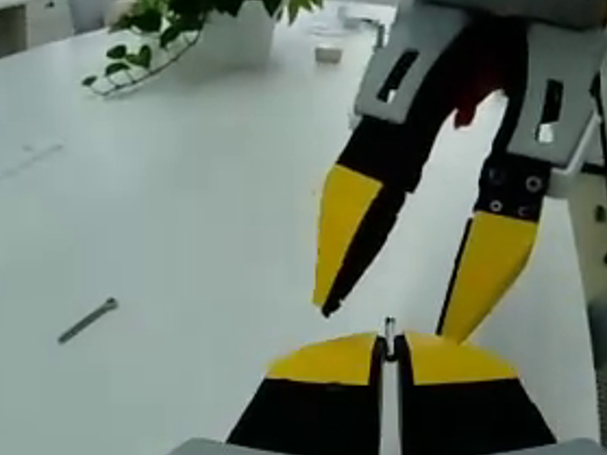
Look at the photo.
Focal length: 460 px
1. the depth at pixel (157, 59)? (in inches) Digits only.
30.8
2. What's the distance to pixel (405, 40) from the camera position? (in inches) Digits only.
6.5
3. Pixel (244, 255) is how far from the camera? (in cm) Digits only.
35.3
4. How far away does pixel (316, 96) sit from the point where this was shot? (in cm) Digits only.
67.7
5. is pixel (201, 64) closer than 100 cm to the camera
yes
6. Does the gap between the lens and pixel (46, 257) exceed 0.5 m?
no
